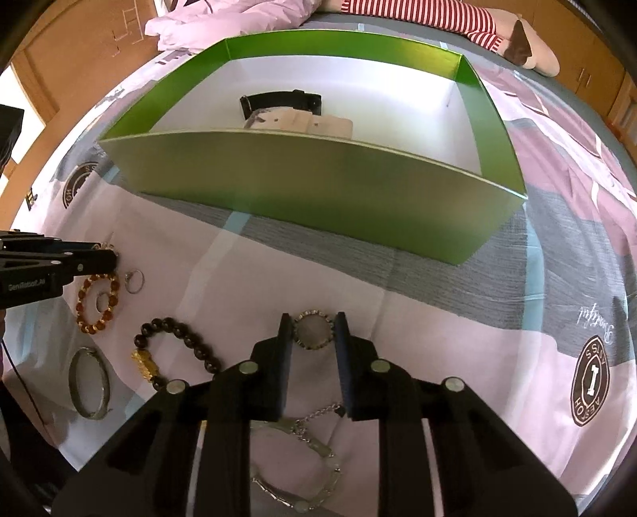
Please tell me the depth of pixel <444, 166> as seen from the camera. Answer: 7.7 cm
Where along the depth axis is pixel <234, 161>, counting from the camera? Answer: 11.2 cm
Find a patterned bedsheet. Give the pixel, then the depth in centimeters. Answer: <517, 318>, 10.9 cm
